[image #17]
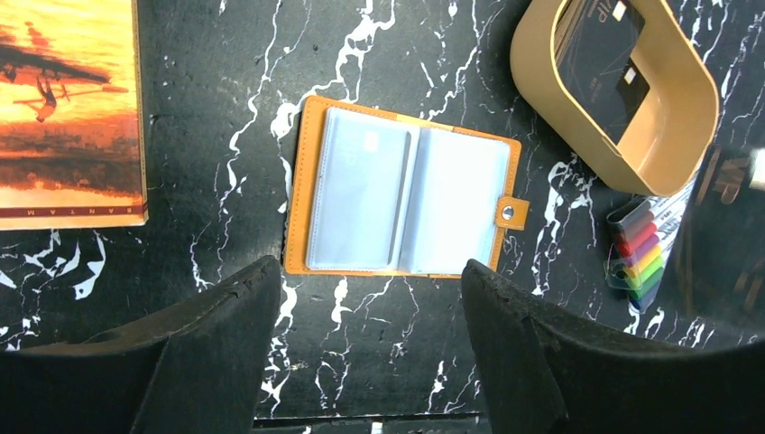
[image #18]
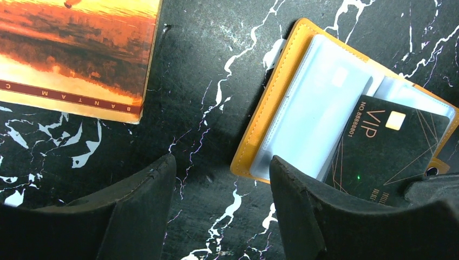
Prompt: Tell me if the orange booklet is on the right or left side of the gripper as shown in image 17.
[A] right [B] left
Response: B

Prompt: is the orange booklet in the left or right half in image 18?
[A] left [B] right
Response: A

